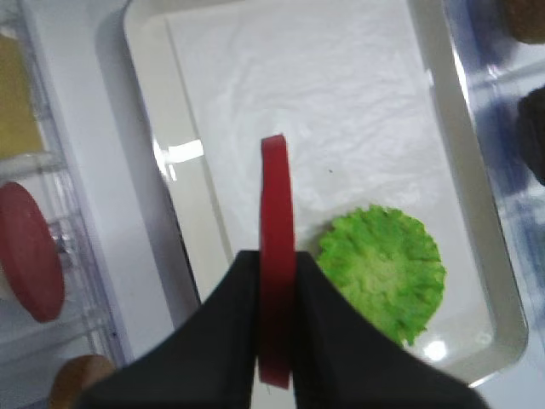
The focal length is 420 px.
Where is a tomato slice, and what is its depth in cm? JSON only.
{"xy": [274, 205], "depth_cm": 10.9}
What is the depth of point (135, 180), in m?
0.301
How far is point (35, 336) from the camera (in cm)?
28.3
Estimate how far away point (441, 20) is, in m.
0.348
